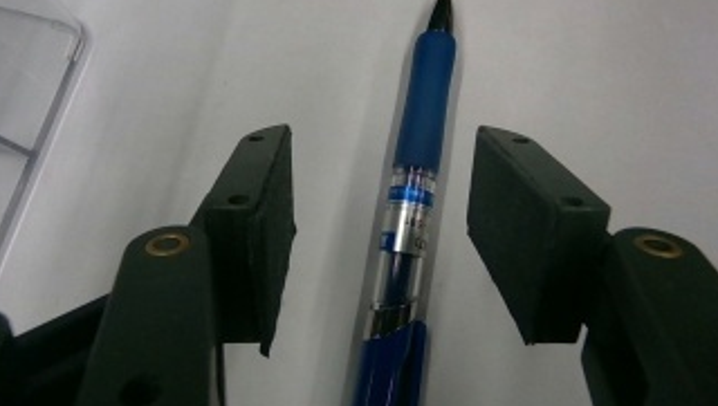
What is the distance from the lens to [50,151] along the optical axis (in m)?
0.135

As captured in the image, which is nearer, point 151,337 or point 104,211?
point 151,337

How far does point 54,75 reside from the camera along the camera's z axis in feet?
0.455

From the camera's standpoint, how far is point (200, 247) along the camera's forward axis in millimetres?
69

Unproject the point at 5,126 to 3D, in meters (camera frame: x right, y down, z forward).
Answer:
(-0.101, -0.022, 0.135)

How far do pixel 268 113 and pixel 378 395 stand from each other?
8.0 centimetres

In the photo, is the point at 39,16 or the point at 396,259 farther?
the point at 39,16

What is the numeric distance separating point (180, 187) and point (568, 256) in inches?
3.97

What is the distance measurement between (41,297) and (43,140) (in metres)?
0.044

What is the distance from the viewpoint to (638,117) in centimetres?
13.7

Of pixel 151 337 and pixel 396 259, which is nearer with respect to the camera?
pixel 151 337

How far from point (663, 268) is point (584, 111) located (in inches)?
3.25

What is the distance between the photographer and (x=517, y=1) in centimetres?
14.5

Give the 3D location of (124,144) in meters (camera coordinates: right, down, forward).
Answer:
(-0.066, -0.017, 0.135)

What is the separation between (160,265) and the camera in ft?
0.217

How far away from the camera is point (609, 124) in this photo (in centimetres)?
13.7

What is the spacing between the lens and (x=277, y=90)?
0.139 metres

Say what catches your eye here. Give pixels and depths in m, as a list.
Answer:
- blue pen (411, 220): 0.121 m
